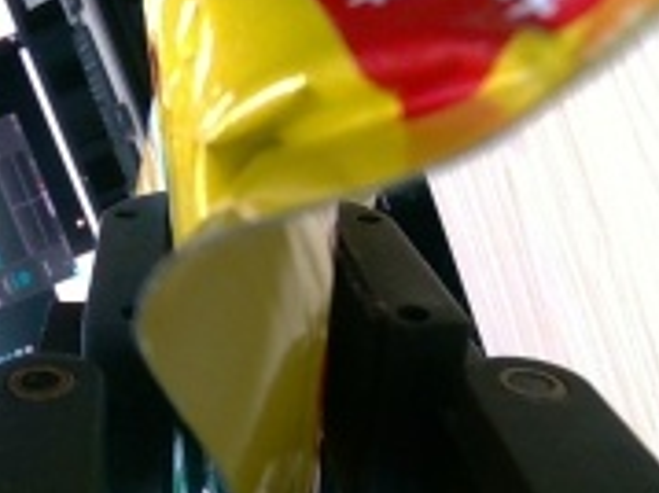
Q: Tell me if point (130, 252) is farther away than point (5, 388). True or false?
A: true
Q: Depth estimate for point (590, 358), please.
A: 0.467 m
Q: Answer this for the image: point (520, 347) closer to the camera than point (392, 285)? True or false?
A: false
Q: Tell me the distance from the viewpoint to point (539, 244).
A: 0.467 m
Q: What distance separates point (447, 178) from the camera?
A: 0.548 m
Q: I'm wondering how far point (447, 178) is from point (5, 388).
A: 0.492 m
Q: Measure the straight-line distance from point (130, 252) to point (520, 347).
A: 0.479 m
